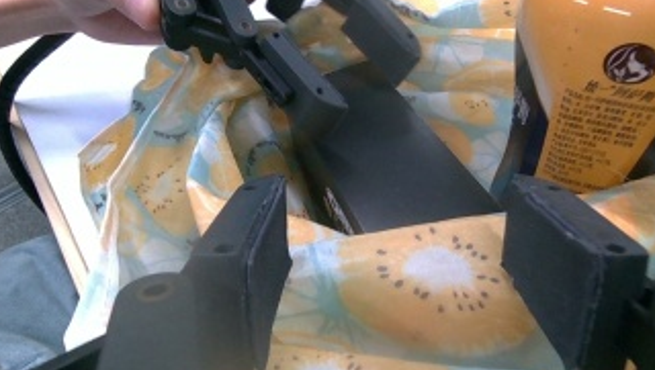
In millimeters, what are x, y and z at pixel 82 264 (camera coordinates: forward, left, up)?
(250, 132, -43)

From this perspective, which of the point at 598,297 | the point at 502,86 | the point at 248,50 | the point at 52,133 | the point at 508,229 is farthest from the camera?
the point at 52,133

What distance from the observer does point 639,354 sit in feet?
0.211

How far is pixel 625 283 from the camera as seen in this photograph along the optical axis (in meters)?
0.065

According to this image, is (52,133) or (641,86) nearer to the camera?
(641,86)

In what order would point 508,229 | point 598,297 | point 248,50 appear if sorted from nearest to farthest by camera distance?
point 598,297
point 508,229
point 248,50

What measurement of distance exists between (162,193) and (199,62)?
0.057 meters

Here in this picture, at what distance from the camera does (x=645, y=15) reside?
87 millimetres

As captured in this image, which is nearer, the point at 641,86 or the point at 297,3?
the point at 641,86

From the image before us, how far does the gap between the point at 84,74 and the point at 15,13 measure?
132mm

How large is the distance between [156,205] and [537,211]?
0.475ft

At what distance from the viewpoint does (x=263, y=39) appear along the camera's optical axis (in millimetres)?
161

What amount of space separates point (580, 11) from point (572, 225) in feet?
0.175

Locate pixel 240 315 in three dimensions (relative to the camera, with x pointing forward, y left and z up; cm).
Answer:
(7.1, 1.4, -2.1)

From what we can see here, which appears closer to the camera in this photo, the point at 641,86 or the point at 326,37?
the point at 641,86

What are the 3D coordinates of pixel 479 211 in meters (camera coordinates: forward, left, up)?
(0.162, -0.057, -0.010)

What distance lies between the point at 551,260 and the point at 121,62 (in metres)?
0.374

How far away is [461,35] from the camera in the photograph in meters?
0.197

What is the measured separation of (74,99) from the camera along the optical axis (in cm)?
34.3

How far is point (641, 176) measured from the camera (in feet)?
0.357

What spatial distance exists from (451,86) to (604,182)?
0.334 ft

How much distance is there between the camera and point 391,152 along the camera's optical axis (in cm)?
17.7

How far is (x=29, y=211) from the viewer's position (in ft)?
4.368
